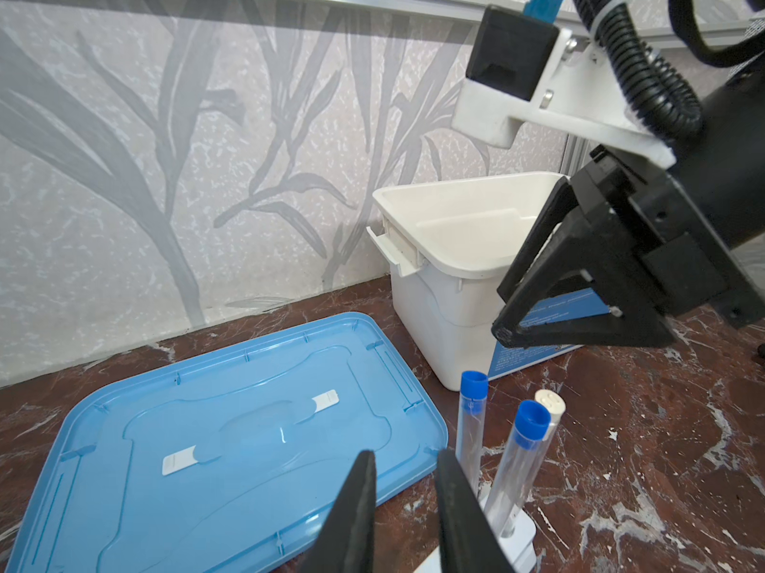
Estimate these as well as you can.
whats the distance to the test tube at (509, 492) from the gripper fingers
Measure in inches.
about 4.9 in
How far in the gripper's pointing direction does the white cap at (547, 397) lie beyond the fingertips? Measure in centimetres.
about 6.6 cm
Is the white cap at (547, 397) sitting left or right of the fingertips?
right
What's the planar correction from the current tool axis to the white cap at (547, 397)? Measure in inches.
right 3.0 in and down 1.5 in
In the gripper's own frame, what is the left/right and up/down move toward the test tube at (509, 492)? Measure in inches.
right 2.4 in and down 3.7 in
